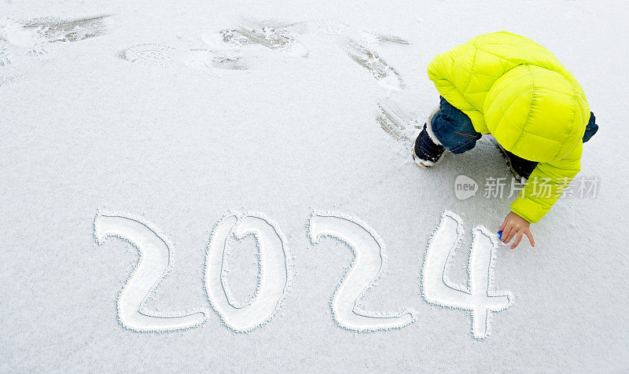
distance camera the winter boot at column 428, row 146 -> About 1.46 m
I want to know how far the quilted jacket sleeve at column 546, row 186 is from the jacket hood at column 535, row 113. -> About 0.30 m
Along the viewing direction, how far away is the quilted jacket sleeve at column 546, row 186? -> About 1.26 m
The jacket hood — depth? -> About 1.05 m
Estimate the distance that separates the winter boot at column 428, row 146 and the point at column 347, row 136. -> About 0.28 m
